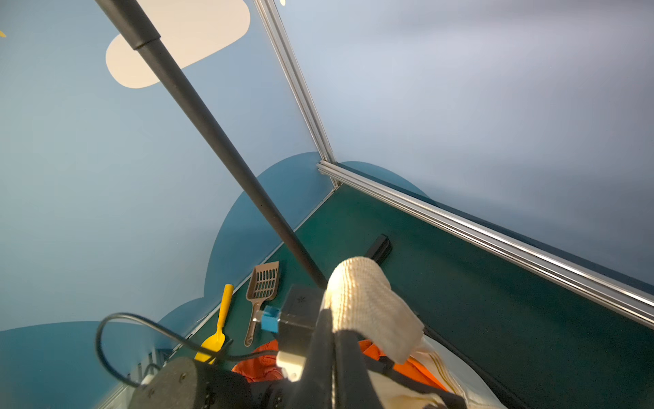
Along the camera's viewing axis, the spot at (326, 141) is 773mm out.
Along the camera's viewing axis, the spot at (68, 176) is 443mm out.
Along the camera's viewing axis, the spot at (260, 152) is 669mm out.
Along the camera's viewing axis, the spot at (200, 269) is 674mm out.
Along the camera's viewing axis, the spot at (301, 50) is 591mm out.
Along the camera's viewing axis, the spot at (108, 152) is 469mm out.
